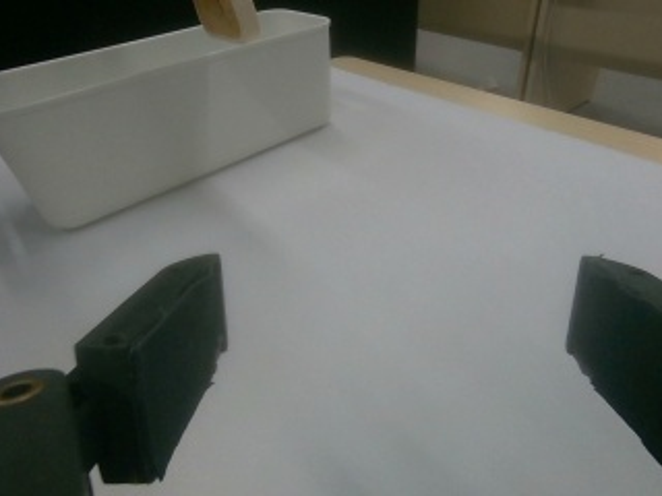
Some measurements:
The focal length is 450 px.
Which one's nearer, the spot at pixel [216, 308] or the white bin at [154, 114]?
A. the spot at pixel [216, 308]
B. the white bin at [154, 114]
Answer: A
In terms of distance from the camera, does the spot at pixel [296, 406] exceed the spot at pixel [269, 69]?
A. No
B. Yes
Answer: A
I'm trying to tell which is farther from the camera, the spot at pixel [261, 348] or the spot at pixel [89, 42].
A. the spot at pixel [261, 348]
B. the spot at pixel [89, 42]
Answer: B
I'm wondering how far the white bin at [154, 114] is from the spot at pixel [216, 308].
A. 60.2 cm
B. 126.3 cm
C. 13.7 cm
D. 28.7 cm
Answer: D
